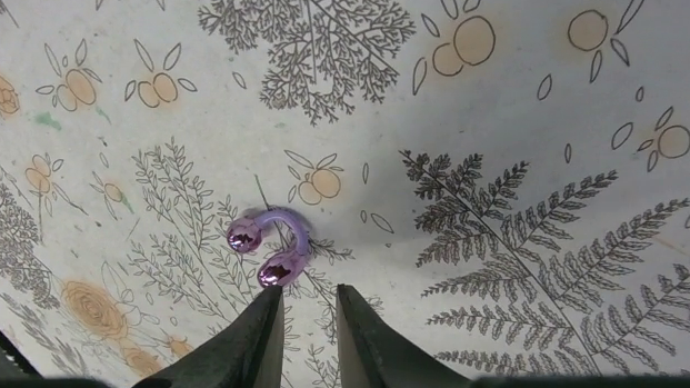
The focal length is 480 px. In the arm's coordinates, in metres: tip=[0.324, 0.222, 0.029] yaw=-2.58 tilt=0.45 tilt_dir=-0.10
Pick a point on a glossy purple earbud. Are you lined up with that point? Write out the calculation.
Glossy purple earbud: pixel (283, 270)
Going straight down, the gripper lands at: (335, 250)
Error right in the image: about -0.015 m
Error up in the image: about -0.005 m
Image right, in the arm's axes = (cos(yaw), sin(yaw)) = (cos(-2.58), sin(-2.58)) = (-0.846, -0.533)
Image up, in the arm's axes = (-sin(yaw), cos(yaw)) = (0.533, -0.846)
Move = error right * image right + error up * image up = -0.015 * (-0.846, -0.533) + (-0.005) * (0.533, -0.846) = (0.010, 0.012) m
Target = tip + move = (0.324, 0.222) + (0.010, 0.012) = (0.334, 0.234) m
Distance to move = sqrt(0.010^2 + 0.012^2) = 0.016 m
Lined up (within 0.02 m)? 0.016 < 0.02, so yes
